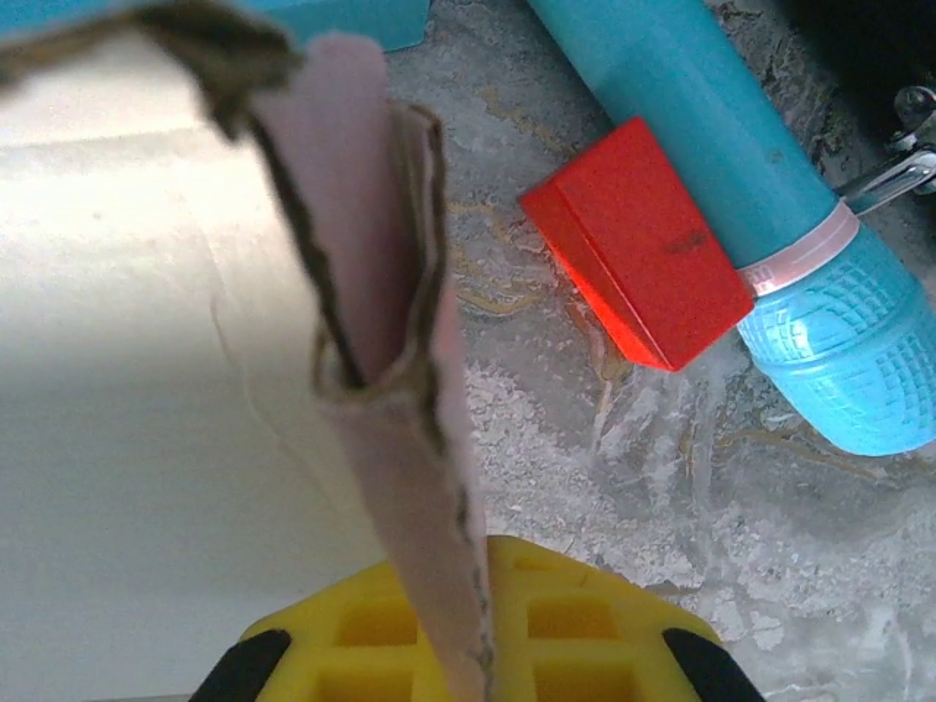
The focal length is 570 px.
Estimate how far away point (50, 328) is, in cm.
13.0
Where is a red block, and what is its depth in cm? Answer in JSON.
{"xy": [636, 242], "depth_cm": 14.2}
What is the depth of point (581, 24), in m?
0.14
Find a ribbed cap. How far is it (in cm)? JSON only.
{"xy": [846, 351], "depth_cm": 14.5}
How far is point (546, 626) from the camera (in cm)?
7.3
